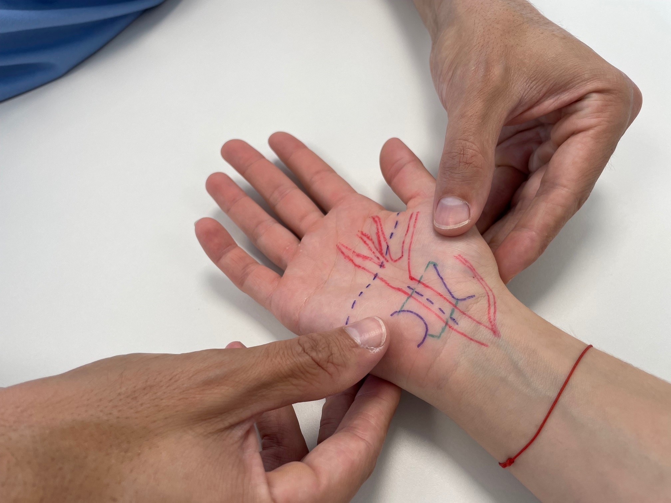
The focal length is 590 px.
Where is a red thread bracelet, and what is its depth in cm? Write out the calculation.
Position in the image: (547, 415)
Edges: (507, 467), (591, 345)
Span in pixels = sqrt((591 - 507)^2 + (467 - 345)^2) = 148 px
Physical span ≈ 6.0 cm
Depth = focal length * physical span / span in pixels = 590 * 6.0 / 148 = 23.9 cm
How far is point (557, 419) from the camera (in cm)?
23.2
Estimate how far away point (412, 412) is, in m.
0.264
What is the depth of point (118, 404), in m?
0.203
